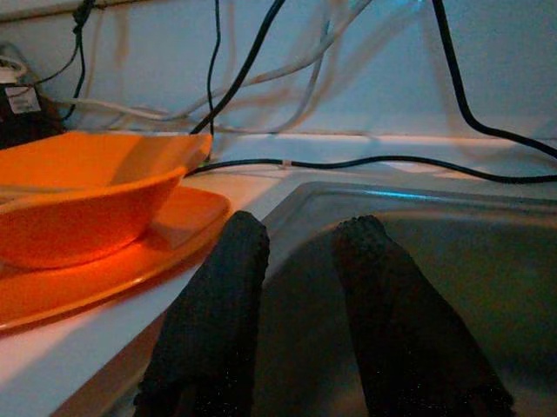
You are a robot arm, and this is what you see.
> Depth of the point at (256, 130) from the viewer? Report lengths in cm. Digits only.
41.3
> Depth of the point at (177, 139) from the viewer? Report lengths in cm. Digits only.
29.9
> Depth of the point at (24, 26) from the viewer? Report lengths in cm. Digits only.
49.0
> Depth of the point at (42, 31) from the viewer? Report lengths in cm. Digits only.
48.0
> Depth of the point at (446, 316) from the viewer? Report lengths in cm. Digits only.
6.4
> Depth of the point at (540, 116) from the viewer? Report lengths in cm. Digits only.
30.2
